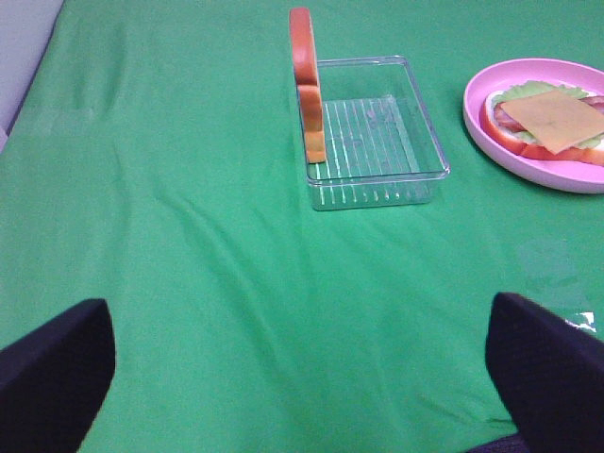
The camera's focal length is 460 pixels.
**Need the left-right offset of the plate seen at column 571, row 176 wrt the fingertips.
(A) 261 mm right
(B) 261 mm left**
A

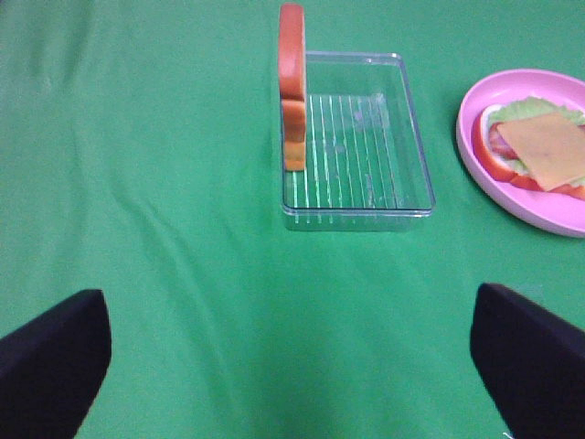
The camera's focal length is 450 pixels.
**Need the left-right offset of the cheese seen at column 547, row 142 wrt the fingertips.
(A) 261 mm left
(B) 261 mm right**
B

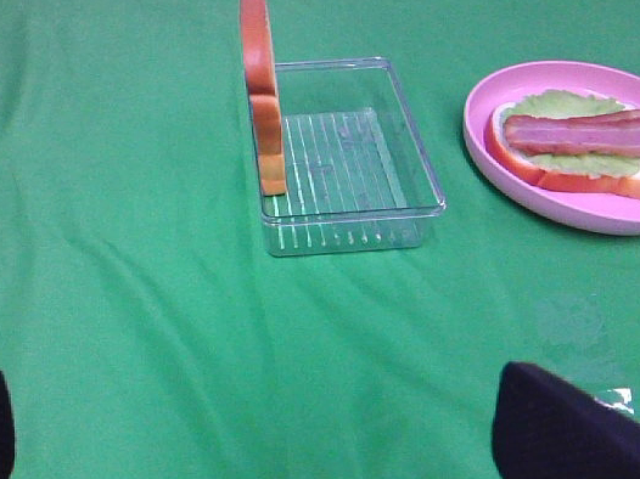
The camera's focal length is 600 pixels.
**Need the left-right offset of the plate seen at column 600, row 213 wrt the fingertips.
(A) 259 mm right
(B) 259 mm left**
A

